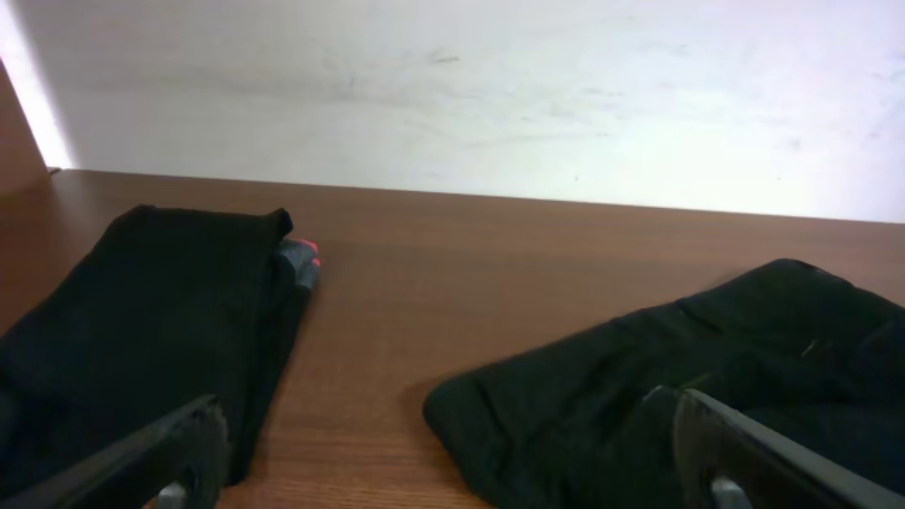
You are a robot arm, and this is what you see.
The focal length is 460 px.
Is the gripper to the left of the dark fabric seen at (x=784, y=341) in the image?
Yes

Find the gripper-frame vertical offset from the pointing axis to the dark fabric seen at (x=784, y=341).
Down: 6.1 inches

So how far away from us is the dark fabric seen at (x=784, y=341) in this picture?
~14.7 inches

